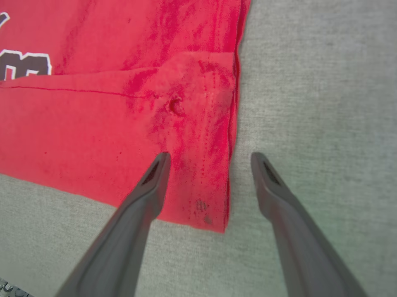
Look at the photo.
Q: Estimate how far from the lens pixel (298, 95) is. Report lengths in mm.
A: 104 mm
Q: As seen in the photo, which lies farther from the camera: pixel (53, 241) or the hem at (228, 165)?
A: Pixel (53, 241)
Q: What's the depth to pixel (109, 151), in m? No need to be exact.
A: 0.14 m
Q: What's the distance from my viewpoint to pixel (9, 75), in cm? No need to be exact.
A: 17 cm
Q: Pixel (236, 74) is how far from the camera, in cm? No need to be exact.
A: 11 cm
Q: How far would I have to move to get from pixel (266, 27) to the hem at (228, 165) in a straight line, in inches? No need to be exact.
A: 3 in
